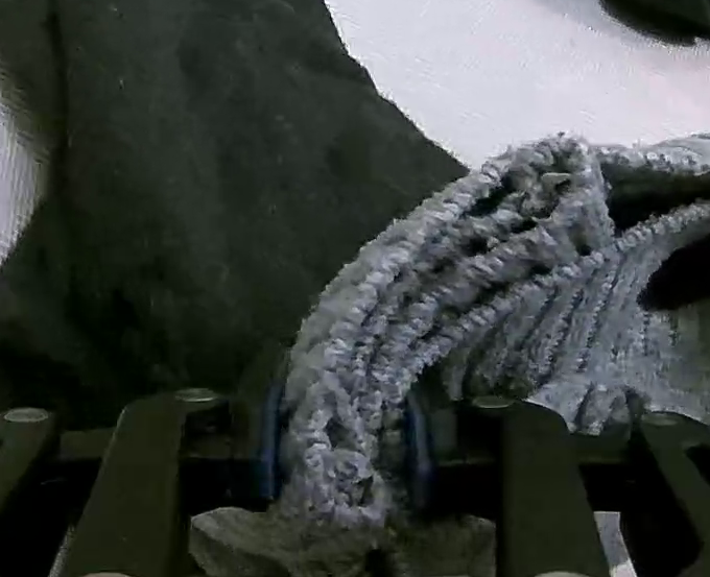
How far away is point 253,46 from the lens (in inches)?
14.58

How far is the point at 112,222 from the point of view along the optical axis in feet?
0.93

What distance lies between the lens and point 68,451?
0.316 ft

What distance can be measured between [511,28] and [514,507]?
0.48m

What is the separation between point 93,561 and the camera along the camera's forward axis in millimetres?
69

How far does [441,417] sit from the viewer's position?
113 mm

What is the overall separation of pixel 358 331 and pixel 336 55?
0.28m

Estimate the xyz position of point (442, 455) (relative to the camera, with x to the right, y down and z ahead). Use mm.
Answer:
(12, 23, 104)

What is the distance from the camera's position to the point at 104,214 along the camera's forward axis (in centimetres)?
28.5

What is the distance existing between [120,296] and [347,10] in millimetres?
274

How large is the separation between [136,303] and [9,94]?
16.2 cm

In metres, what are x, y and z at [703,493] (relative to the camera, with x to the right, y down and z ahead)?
(0.037, 0.023, 0.077)

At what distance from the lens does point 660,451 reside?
0.09 m

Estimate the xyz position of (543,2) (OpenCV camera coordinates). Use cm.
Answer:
(13.8, -20.5, 53.3)

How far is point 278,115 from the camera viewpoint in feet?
1.09

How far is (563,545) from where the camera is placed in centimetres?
7.3
